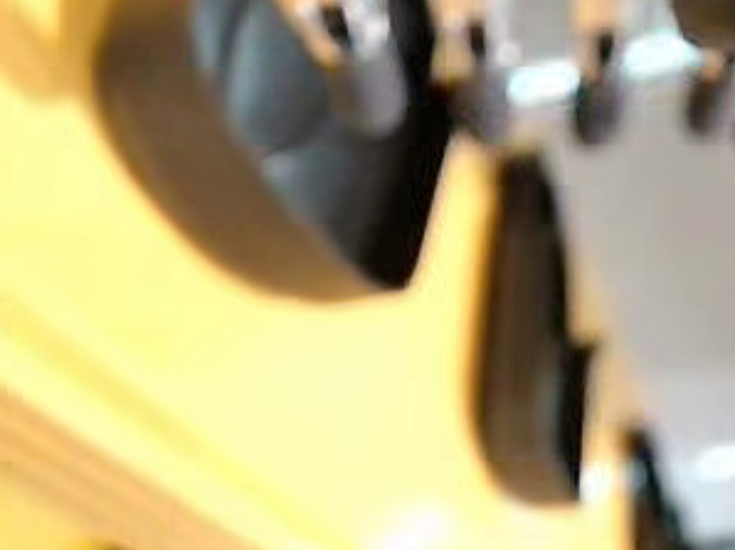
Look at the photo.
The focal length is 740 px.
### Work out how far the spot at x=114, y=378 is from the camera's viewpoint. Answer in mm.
approximately 211 mm

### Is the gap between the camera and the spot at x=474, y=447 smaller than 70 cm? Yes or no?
yes

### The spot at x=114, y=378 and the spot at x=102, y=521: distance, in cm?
approximately 6.7 cm

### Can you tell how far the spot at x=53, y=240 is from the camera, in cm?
approximately 20.1 cm

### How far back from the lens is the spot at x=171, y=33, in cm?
approximately 22.0 cm

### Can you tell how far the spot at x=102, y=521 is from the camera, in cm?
approximately 25.2 cm

